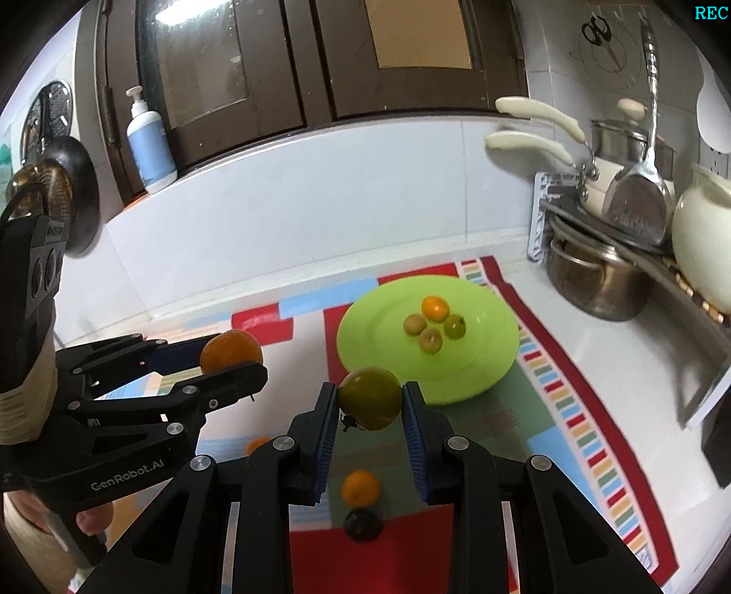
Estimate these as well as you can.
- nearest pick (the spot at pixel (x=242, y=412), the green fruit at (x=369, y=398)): The green fruit at (x=369, y=398)
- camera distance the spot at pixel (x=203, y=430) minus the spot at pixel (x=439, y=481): 208 mm
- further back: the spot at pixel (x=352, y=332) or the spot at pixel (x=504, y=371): The spot at pixel (x=352, y=332)
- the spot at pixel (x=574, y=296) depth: 329 mm
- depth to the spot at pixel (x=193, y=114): 298 mm
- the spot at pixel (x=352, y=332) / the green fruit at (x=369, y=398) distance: 242 mm
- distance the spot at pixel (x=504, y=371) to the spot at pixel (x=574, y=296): 194 mm
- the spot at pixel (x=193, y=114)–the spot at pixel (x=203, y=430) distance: 468 mm
